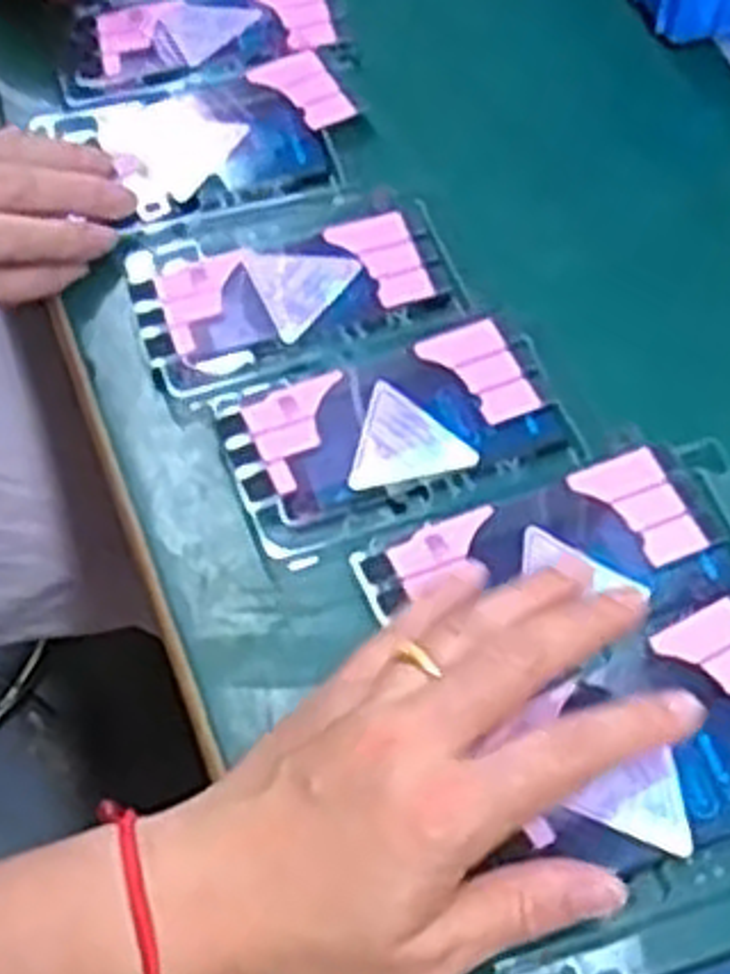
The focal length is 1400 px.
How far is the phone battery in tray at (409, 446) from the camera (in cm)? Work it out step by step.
Edge pixels: (237, 492), (536, 367)
Physical span ≈ 11.4 cm
Span in the image = √((536 - 237)² + (492 - 367)²) = 324 px
Distance = focal length · physical span / span in the image = 1400 · 11.4 / 324 = 49.3 cm
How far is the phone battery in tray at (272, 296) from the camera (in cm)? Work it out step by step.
Edge pixels: (138, 335), (433, 233)
Physical span ≈ 11.8 cm
Span in the image = √((433 - 138)² + (335 - 233)²) = 312 px
Distance = focal length · physical span / span in the image = 1400 · 11.8 / 312 = 52.9 cm
